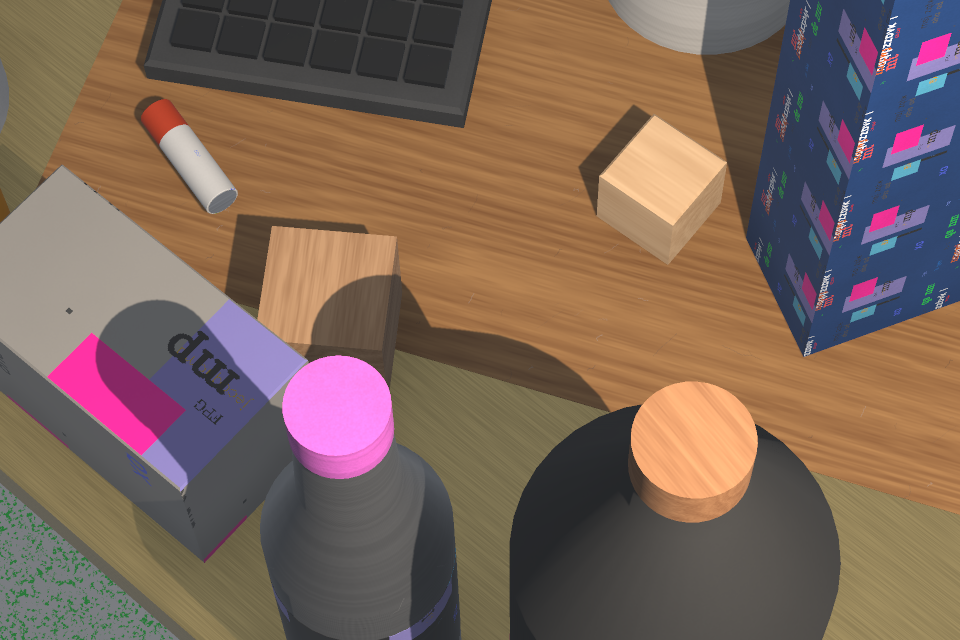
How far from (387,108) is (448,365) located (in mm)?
111

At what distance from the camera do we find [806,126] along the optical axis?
823 mm

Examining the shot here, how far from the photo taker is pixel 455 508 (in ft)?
2.96

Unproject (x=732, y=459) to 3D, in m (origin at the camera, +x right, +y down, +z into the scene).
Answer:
(0.059, 0.033, 0.573)

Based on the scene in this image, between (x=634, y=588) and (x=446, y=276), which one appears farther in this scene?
(x=446, y=276)

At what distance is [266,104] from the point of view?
0.98m

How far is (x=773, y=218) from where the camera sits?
0.90 m

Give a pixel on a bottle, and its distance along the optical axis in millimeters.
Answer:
[357, 518], 703 millimeters

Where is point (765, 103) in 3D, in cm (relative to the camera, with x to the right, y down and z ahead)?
(11.4, -8.7, 97.3)

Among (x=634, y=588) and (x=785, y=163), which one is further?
(x=785, y=163)

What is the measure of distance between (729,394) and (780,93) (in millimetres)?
280

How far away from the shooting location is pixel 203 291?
33.83 inches

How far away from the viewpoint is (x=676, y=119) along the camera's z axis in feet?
3.19

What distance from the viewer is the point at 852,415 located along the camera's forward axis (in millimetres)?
915

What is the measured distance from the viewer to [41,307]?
2.813 ft

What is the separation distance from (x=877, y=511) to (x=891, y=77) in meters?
0.21

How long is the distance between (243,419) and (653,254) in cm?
19.2

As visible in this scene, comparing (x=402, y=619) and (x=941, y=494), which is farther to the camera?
(x=941, y=494)
